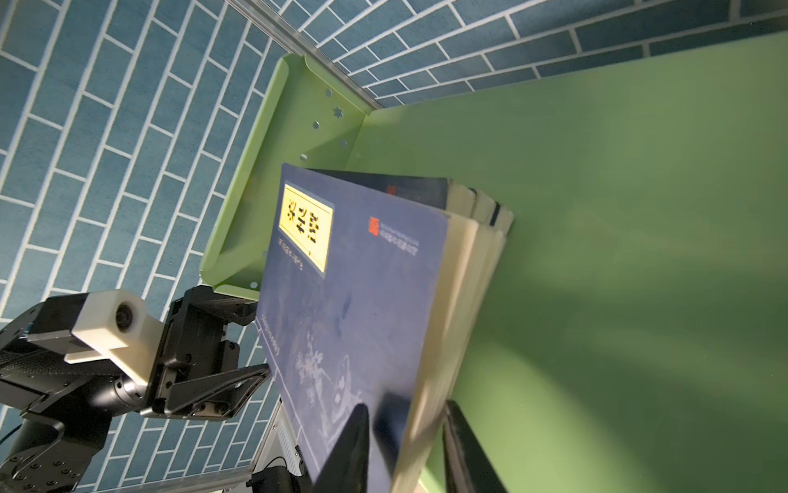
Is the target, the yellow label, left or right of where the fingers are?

Left

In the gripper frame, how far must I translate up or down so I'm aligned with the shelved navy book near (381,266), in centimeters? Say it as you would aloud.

Up four centimetres

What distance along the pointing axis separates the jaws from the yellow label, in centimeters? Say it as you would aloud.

Eleven centimetres

